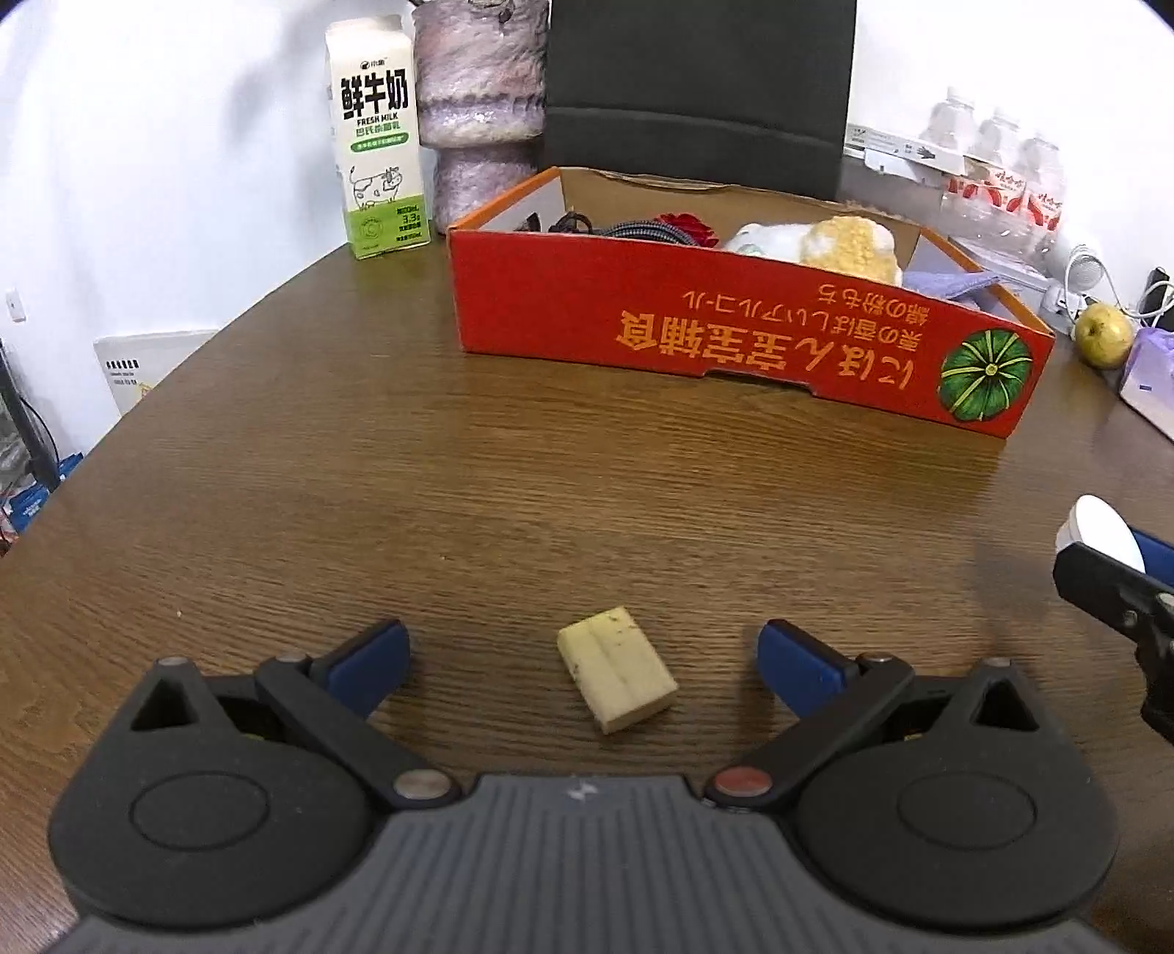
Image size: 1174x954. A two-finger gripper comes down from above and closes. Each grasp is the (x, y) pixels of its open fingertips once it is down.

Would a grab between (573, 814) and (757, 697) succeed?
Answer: No

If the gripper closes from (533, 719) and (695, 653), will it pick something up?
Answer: Yes

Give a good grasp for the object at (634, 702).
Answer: [[538, 708], [681, 647]]

